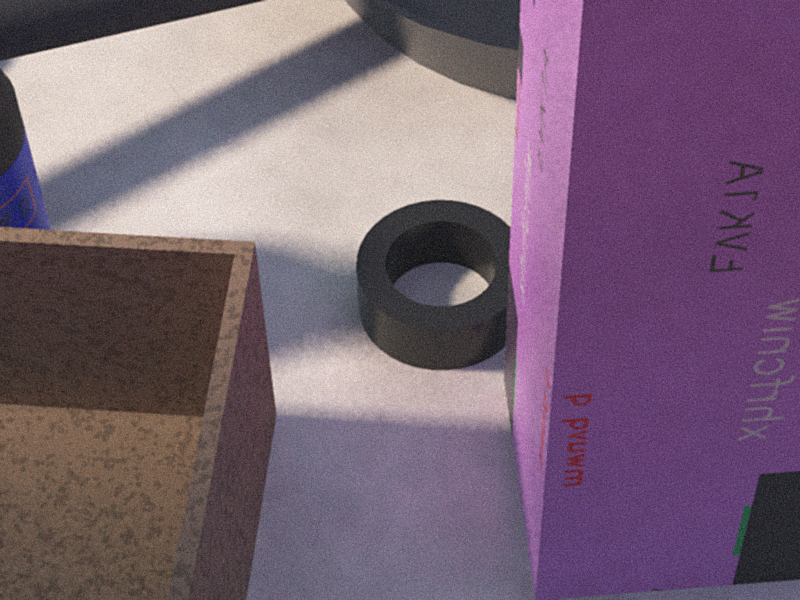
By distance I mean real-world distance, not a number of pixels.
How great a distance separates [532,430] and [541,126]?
0.094 meters

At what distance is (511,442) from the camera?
1.646 ft

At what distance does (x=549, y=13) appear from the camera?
0.354 m

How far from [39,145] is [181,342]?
5.07 inches

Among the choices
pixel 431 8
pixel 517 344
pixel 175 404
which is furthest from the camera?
pixel 431 8

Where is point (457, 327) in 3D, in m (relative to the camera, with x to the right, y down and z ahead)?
(0.016, 0.008, 0.503)

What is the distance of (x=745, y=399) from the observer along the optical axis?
40.5cm

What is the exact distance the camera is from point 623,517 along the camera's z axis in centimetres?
44.1

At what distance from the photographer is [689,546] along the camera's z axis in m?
0.454

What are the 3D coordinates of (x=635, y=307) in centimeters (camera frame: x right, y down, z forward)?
(4.9, 0.2, 37.6)

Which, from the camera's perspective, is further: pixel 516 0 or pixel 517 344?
pixel 516 0

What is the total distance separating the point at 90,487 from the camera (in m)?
0.491

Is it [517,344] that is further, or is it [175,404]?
[175,404]

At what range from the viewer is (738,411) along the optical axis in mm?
409

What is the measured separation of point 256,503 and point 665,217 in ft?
0.558

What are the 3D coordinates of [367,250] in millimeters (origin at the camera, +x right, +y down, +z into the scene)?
(-9, -14, 521)

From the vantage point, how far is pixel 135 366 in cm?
48.9

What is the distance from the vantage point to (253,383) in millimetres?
462

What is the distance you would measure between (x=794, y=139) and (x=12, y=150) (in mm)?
223

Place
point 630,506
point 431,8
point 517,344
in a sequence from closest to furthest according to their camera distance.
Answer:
1. point 630,506
2. point 517,344
3. point 431,8

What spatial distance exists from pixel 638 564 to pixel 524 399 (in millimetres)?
51

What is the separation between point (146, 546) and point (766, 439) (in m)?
0.168
